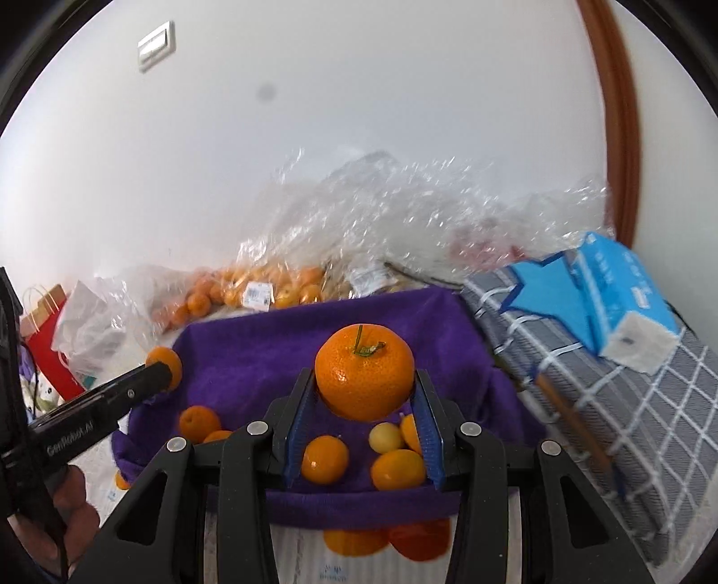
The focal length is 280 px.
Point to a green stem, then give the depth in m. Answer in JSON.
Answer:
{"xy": [363, 350], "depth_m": 0.104}

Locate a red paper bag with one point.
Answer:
[44,351]

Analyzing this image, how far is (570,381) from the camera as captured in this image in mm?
149

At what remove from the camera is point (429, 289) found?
289 millimetres

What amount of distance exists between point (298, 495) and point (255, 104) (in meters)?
0.47

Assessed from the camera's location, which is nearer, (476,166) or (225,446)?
(225,446)

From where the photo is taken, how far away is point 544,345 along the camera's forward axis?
17.8 cm

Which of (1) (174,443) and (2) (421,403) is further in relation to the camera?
(2) (421,403)

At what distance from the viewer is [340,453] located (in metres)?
0.17

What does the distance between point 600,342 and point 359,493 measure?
9.10 inches

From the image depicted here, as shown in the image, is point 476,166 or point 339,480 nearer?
point 339,480

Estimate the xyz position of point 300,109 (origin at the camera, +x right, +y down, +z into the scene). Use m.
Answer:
(-0.093, -0.290, 0.325)

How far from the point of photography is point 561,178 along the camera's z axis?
0.35 metres

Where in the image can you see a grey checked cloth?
(650, 427)

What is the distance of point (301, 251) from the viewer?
390mm

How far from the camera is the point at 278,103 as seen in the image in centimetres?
31.8

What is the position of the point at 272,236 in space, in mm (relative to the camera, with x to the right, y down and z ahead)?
(-143, -110, 407)

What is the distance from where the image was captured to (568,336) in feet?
0.64

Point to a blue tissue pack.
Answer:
[628,292]

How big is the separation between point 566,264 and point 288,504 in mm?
372

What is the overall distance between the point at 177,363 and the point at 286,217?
0.971 ft
